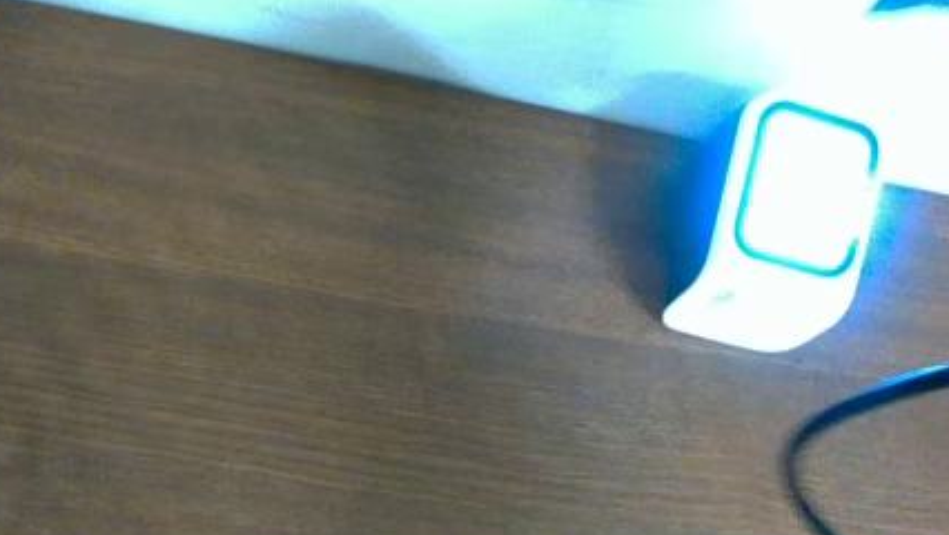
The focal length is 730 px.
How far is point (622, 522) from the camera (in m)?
0.401
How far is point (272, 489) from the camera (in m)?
0.369
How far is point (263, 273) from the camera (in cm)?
39.9
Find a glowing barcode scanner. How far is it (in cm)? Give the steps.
Location: (794, 179)
Edge pixels: (748, 346), (810, 107)
Size in pixels = √((810 - 748)² + (346 - 107)²) = 247 px
Physical size ≈ 13.7 cm
Depth = focal length · physical size / size in pixels = 730 · 13.7 / 247 = 40.5 cm
